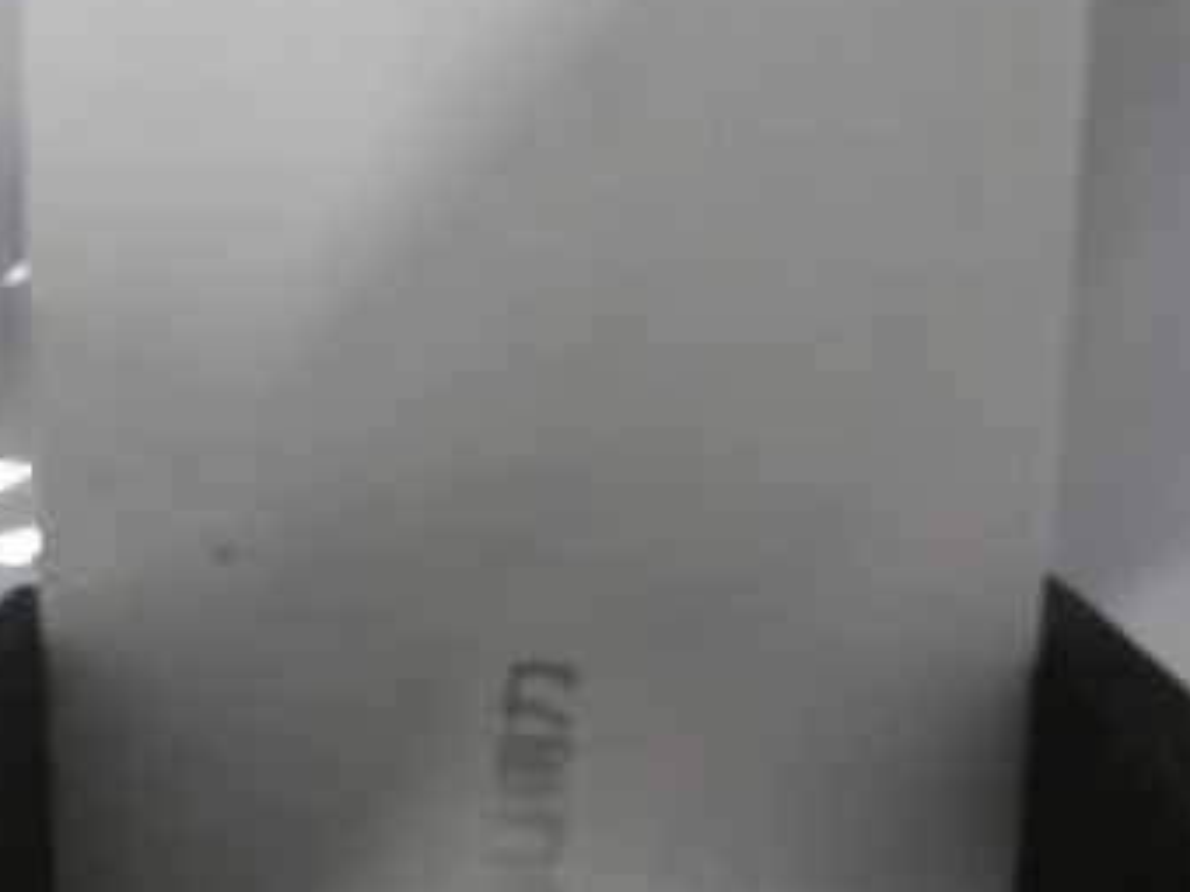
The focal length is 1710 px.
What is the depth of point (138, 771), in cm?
10.5
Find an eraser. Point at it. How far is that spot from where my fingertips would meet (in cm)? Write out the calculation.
Where the fingertips would meet: at (527, 694), depth ≈ 12.1 cm
Eraser: at (554, 365), depth ≈ 10.2 cm
Forward = object depth - fingertip depth = 10.2 - 12.1 = -1.9 cm
Right of the fingertips ≈ 0.2 cm
Down from the fingertips ≈ -2.4 cm
Total distance = sqrt(forward^2 + right^2 + down^2) = sqrt((-1.9)^2 + 0.2^2 + (-2.4)^2) = 3.1 cm
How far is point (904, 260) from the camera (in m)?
0.101
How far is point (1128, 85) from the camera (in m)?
0.145
